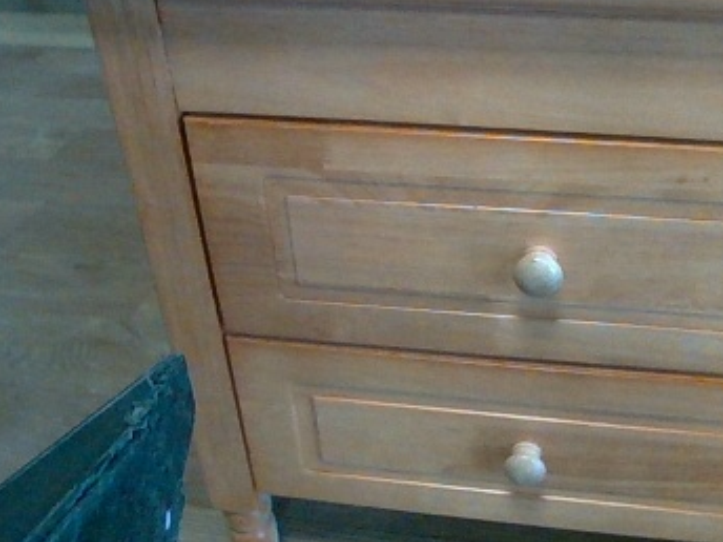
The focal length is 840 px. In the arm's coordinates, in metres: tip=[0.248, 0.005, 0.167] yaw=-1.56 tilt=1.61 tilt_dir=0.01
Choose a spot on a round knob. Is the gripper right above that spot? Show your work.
Round knob: pixel (541, 272)
Going straight down, the gripper lands: below the image
Gap right in the image ≈ 0.029 m
Gap up in the image ≈ 0.281 m
Image right, in the arm's axes = (cos(yaw), sin(yaw)) = (cos(-1.56), sin(-1.56)) = (0.011, -1.000)
Image up, in the arm's axes = (-sin(yaw), cos(yaw)) = (1.000, 0.011)
Move = gap right × image right + gap up × image up = 0.029 × (0.011, -1.000) + 0.281 × (1.000, 0.011) = (0.281, -0.026) m
Target = tip + move = (0.248, 0.005) + (0.281, -0.026) = (0.529, -0.021) m
Distance to move = √(0.281² + (-0.026)²) = 0.282 m
Lined up (within 0.02 m)? 0.282 ≥ 0.02, so no
